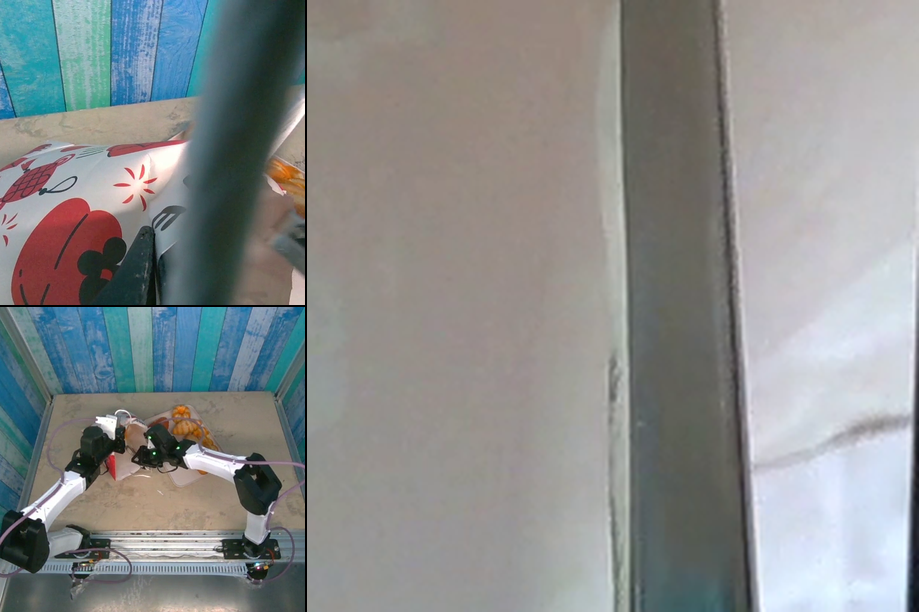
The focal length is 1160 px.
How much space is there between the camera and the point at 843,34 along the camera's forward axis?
24.0cm

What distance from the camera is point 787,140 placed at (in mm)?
253

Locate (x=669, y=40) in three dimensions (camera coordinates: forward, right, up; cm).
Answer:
(9.7, 0.5, 2.2)

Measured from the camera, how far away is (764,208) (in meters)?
0.260

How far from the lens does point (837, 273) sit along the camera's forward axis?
245 mm

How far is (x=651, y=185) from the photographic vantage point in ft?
0.302

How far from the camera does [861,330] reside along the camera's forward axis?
242 mm

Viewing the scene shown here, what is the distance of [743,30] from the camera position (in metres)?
0.262

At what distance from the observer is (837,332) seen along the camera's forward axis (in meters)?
0.247

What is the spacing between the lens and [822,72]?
0.245 meters
